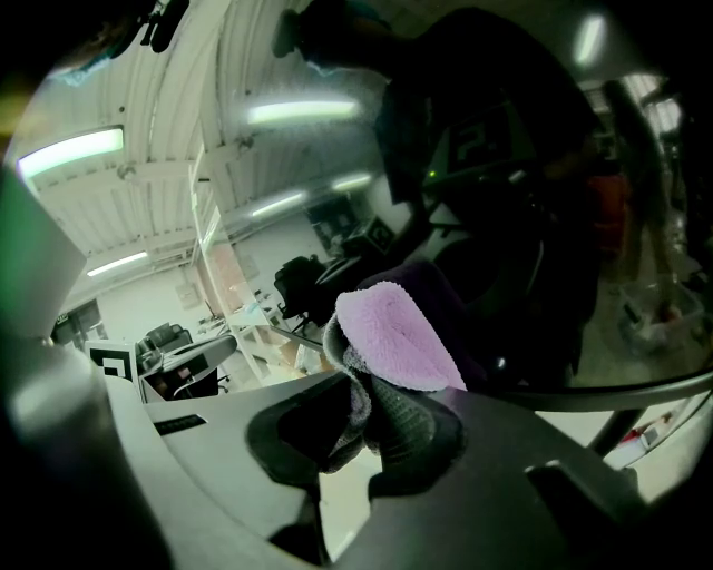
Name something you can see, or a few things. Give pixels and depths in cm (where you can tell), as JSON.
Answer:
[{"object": "cloth", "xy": [396, 335], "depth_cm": 8.4}, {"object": "glass", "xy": [501, 168]}]

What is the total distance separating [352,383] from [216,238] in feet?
3.19

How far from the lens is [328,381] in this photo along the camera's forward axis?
0.08 m

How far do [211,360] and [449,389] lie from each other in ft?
0.84

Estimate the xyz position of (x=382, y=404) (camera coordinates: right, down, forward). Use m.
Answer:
(0.012, 0.070, 0.084)

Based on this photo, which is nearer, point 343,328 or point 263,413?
point 263,413

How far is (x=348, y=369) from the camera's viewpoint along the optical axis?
0.09 metres

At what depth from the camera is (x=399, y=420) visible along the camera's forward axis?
0.07 metres

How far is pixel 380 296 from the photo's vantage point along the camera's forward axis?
93 millimetres

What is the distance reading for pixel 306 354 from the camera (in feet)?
1.55

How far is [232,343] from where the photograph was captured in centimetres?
19.4

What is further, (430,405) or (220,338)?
(220,338)

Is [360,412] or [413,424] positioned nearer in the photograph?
[413,424]

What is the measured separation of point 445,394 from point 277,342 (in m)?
2.35

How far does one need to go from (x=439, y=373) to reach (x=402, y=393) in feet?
0.07

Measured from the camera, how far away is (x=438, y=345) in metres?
0.09

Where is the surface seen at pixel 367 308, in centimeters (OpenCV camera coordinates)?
(0.3, 1.3, 8.8)

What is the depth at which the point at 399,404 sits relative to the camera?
0.238ft
